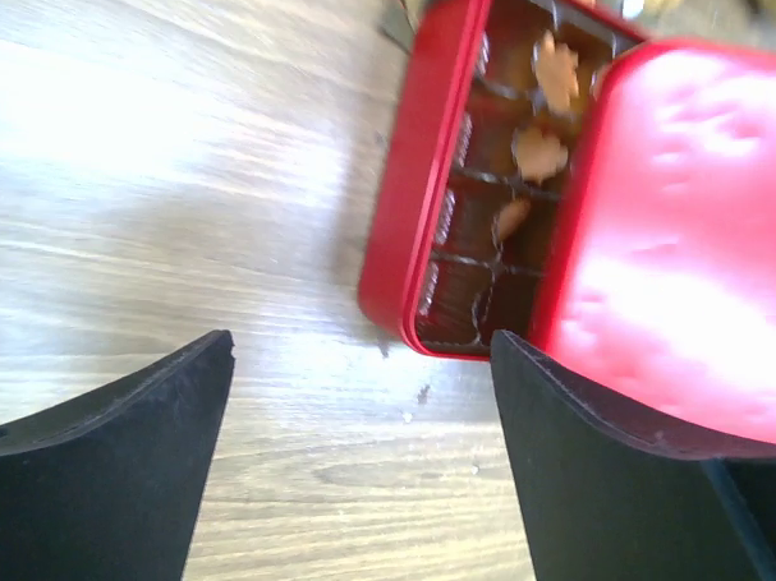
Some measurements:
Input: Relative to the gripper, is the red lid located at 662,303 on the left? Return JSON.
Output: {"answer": false}
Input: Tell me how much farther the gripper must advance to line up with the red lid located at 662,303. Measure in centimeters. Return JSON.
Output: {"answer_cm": 3.4}
